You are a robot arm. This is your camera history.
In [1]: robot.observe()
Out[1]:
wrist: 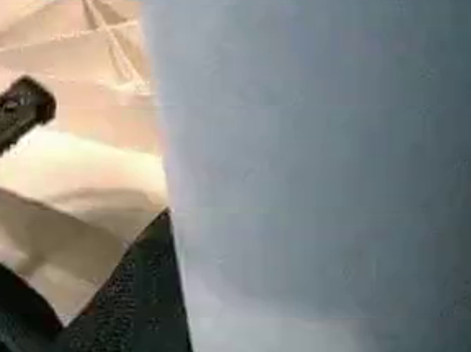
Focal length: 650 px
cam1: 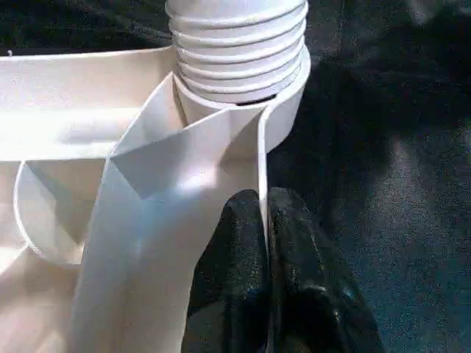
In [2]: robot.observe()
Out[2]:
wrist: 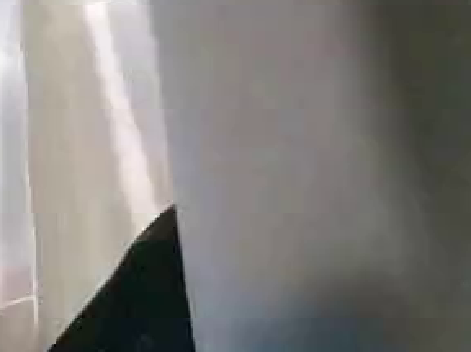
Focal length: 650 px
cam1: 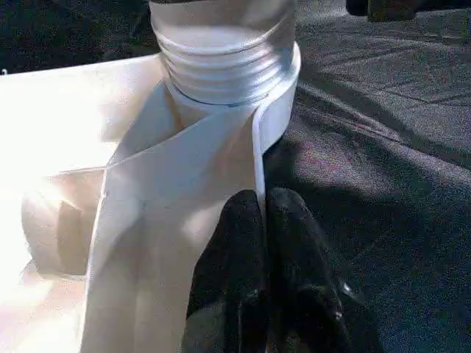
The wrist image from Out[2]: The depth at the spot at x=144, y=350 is 0.072 m.
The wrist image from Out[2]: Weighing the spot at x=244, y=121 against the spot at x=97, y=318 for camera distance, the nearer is the spot at x=244, y=121.
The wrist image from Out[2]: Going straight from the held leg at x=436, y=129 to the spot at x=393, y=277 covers 0.014 m.
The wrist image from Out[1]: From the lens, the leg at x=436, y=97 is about 0.043 m away.
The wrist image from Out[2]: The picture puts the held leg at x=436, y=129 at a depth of 0.045 m.
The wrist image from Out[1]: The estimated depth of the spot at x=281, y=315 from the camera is 0.059 m.
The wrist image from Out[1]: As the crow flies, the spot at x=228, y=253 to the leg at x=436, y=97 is 0.025 m.
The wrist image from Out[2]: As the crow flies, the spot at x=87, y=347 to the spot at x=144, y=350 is 0.006 m.
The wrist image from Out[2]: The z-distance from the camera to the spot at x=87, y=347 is 0.072 m.
